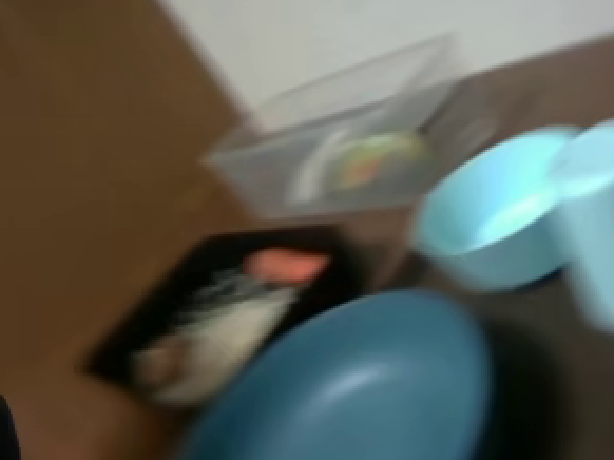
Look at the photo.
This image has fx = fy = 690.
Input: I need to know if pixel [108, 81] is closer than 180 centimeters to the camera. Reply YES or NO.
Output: YES
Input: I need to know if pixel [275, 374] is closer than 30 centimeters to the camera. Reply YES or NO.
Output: NO
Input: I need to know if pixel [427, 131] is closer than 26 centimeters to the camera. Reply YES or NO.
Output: NO
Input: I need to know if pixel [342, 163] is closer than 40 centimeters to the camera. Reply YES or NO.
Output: NO
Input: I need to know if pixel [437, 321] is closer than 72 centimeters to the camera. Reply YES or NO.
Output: YES
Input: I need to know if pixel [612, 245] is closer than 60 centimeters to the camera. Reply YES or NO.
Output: YES
